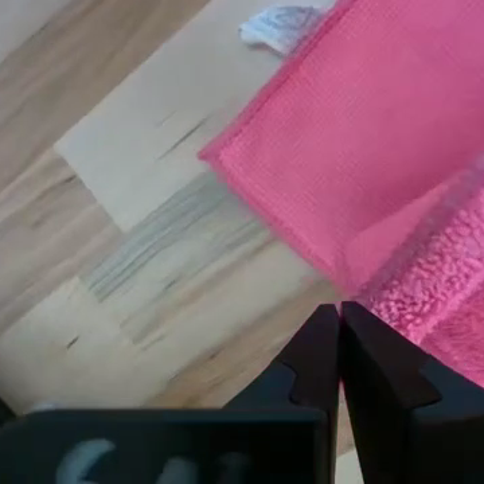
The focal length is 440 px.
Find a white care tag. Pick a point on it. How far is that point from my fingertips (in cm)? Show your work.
Where the fingertips would meet: at (336, 322), depth ≈ 11.0 cm
White care tag: at (278, 26), depth ≈ 15.0 cm
Ahead = object depth - fingertip depth = 15.0 - 11.0 = 4.0 cm
Right of the fingertips ≈ -1.6 cm
Down from the fingertips ≈ -9.5 cm
Distance = √(ahead² + right² + down²) = √(4.0² + (-1.6)² + (-9.5)²) = 10.4 cm
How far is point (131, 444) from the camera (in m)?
0.04
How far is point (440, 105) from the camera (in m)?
0.15
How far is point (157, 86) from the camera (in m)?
0.16
